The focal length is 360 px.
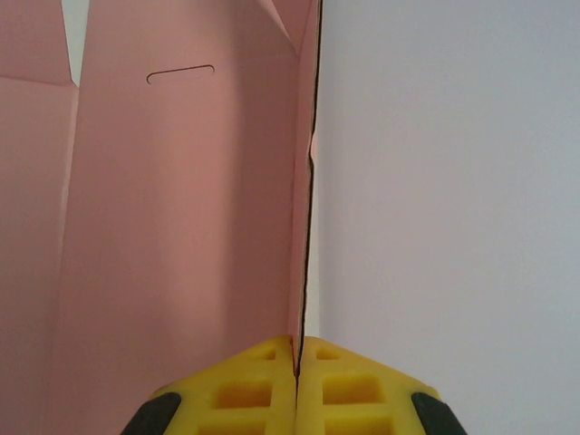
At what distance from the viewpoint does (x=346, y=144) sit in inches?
21.28

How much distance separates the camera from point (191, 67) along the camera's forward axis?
0.411 ft

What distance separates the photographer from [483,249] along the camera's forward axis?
0.463 metres

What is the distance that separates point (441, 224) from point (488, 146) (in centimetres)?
11.7

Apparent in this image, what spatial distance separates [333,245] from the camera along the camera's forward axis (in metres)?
0.553

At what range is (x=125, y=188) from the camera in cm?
12.1

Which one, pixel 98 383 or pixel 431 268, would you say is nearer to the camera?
pixel 98 383

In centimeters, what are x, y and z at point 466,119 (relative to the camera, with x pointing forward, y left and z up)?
(46.8, -23.2, 13.1)

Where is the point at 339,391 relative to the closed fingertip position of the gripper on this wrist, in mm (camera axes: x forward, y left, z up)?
(-21, -9, 0)

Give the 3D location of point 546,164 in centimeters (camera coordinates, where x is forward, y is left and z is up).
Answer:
(43.0, -31.2, 6.5)

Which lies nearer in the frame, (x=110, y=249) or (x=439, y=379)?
(x=110, y=249)

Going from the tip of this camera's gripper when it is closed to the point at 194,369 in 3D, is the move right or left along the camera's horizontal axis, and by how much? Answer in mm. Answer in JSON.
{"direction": "left", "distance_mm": 32}

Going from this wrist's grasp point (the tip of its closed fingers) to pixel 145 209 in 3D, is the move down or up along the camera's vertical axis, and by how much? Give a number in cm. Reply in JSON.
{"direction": "up", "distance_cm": 3.8}

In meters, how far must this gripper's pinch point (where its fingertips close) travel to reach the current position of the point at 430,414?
0.042

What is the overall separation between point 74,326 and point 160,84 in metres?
0.088

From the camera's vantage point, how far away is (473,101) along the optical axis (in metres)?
0.464

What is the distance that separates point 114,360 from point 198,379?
6.2 centimetres

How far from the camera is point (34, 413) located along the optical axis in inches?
4.38

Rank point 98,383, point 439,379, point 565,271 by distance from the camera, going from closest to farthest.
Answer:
point 98,383 < point 565,271 < point 439,379

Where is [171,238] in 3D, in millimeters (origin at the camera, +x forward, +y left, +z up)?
(118, 40, -7)

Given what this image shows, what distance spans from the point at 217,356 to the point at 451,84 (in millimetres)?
488

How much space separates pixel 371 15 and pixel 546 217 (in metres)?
0.369

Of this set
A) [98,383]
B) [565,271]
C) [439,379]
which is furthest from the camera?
[439,379]

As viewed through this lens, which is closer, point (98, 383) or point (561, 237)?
point (98, 383)

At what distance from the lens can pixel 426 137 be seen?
491 mm

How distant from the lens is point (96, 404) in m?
0.113

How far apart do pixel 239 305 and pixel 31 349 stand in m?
0.068
